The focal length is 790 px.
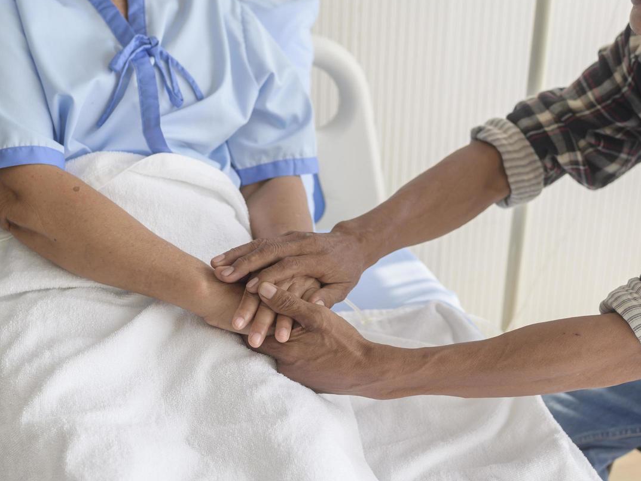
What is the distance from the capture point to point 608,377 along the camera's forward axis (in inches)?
40.8

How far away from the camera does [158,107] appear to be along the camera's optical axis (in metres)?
1.31

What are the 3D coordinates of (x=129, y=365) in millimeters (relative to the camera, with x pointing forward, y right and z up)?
(991, -242, -158)

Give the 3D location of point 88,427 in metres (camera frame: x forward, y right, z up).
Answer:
(0.88, -0.26, -0.21)

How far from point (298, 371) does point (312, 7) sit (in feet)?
2.97

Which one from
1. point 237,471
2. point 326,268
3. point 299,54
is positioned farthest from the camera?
point 299,54

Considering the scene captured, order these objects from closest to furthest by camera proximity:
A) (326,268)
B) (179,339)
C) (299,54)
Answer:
1. (179,339)
2. (326,268)
3. (299,54)

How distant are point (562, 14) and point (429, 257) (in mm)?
791

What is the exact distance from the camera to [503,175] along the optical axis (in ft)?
4.84

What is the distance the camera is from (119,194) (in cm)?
121

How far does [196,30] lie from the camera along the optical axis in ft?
4.62

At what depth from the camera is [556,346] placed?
40.2 inches

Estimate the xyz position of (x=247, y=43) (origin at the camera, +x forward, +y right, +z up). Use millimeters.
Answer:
(1459, -134, 363)

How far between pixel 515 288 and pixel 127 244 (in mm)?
1527

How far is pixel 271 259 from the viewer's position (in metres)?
1.20

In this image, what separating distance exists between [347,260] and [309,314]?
0.23 meters

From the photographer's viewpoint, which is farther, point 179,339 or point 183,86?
point 183,86

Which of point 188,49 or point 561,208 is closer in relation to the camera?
point 188,49

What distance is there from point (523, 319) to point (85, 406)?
1.94m

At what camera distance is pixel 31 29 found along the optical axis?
47.4 inches

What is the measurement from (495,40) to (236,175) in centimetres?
105

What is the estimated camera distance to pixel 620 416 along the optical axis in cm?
145
